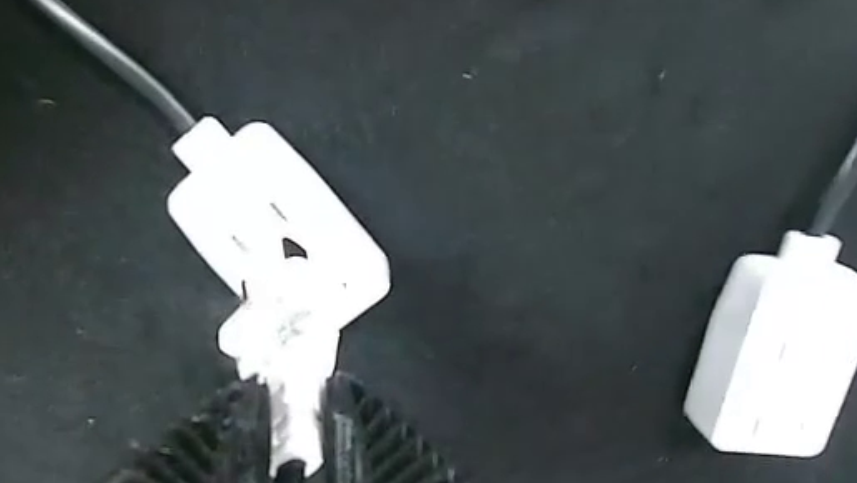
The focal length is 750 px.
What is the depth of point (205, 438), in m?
0.113
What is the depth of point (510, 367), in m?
0.204
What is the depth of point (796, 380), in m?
0.188
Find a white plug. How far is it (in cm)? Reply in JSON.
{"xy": [787, 330], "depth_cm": 18.4}
